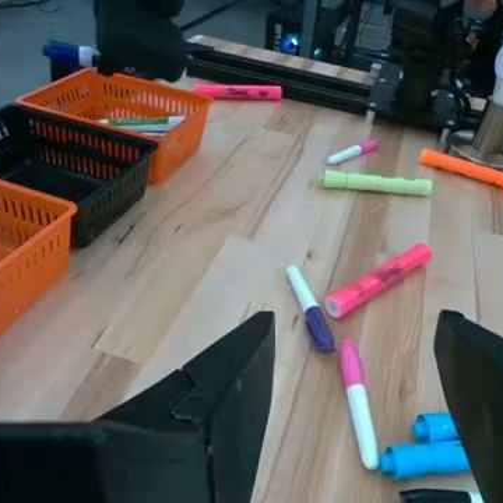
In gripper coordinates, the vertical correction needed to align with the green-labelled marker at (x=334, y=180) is 35 mm down.
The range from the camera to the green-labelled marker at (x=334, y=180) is 483 mm.
